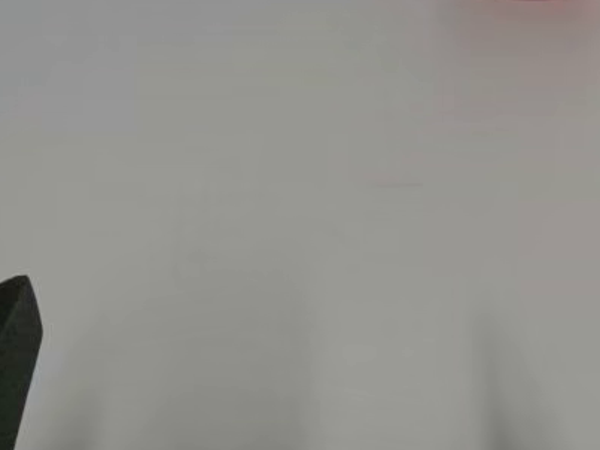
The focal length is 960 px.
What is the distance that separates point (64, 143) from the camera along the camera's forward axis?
351 millimetres

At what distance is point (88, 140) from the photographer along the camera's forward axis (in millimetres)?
353

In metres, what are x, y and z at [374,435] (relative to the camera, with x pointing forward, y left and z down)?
(0.235, -0.019, 0.053)

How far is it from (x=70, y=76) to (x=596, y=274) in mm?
219

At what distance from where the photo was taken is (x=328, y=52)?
409 mm

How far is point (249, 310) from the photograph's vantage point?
0.275 meters

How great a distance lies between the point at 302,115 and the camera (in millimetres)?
367

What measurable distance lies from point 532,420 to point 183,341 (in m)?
0.096

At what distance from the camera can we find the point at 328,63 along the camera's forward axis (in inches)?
15.80

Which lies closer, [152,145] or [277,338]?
[277,338]

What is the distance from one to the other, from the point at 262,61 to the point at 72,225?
4.99 inches

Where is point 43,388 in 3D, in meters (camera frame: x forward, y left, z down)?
(0.250, 0.067, 0.043)

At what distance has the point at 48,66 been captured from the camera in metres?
0.399

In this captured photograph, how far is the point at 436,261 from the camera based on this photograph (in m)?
0.293

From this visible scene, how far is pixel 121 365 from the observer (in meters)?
0.257

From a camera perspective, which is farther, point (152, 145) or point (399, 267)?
point (152, 145)

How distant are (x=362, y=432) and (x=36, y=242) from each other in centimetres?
12.7

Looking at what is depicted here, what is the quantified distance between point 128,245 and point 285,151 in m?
0.073

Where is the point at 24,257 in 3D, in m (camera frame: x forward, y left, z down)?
(0.296, 0.083, 0.010)

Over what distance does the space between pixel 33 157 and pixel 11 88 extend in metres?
0.054
